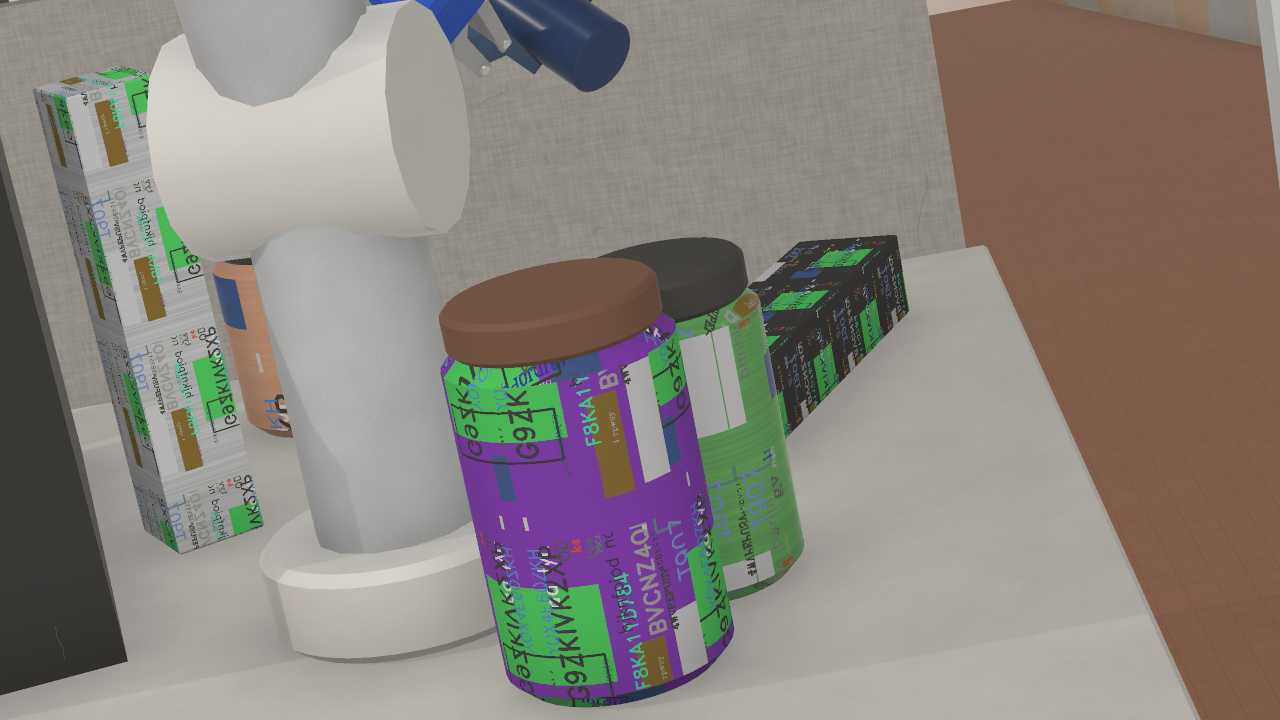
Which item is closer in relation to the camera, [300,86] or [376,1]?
[300,86]

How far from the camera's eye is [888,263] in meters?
1.29

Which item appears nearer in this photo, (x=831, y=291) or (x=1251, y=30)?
(x=831, y=291)

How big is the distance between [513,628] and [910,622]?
0.444 ft

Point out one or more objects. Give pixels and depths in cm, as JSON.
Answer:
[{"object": "cylinder", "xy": [568, 38], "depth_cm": 127.8}, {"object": "box", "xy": [148, 315], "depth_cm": 115.0}]

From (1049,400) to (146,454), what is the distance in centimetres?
37.3

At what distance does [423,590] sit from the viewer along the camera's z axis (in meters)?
1.01

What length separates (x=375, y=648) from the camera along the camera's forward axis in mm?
1012

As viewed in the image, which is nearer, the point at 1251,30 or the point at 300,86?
the point at 300,86

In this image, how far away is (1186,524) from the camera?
9.362 ft

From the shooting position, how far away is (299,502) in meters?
1.21

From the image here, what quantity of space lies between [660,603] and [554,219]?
0.81 metres

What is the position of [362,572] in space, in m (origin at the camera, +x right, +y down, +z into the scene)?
(-0.099, 0.076, 1.008)

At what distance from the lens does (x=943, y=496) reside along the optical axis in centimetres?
107.1

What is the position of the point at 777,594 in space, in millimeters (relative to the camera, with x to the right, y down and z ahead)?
(49, 84, 1008)

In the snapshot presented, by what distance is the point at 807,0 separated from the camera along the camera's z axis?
1682 millimetres

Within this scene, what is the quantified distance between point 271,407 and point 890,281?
28.9cm

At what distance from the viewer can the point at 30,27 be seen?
1.69 metres
